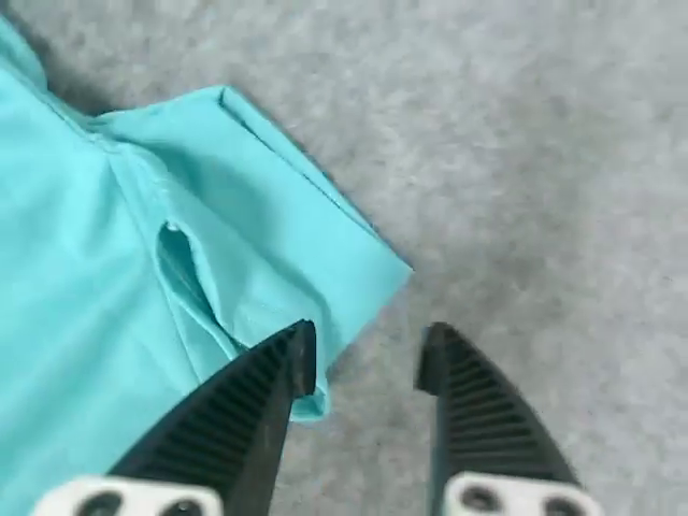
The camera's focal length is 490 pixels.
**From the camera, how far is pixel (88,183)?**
6.9 in.

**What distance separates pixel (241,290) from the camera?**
7.7 in.

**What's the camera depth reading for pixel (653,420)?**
10.6 in.

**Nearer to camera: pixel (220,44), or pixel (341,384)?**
Pixel (220,44).

